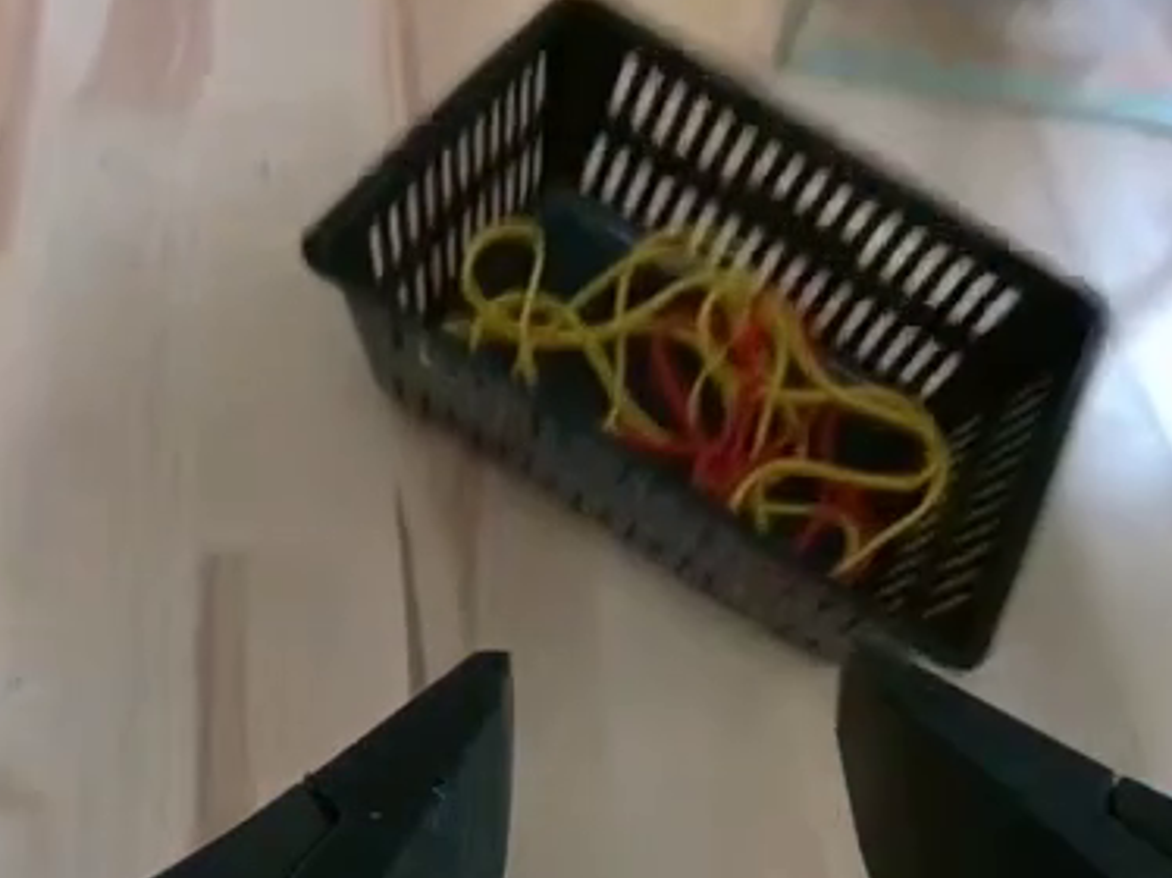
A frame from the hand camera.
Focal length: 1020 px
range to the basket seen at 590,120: 267 mm
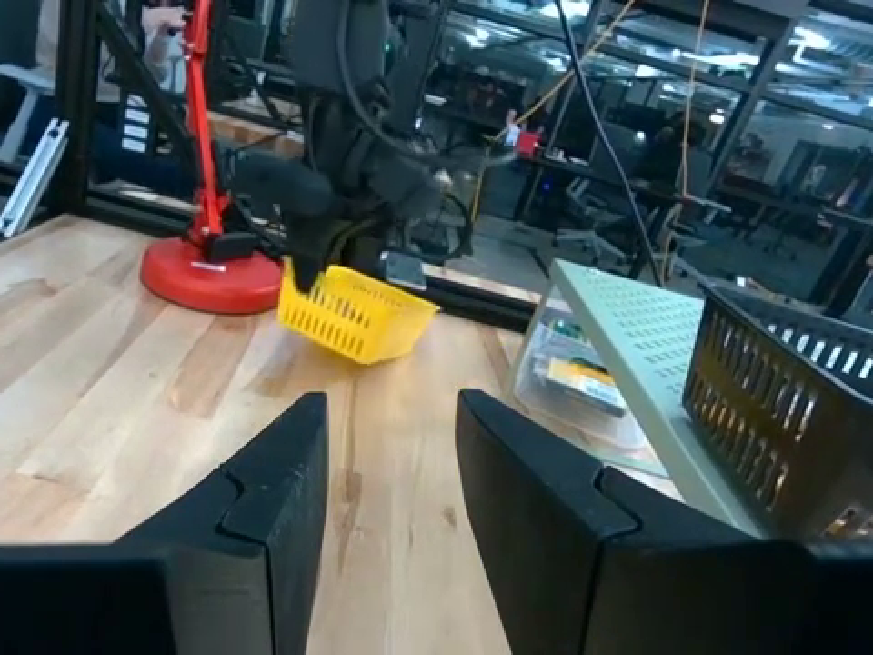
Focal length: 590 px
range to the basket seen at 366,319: 473 mm
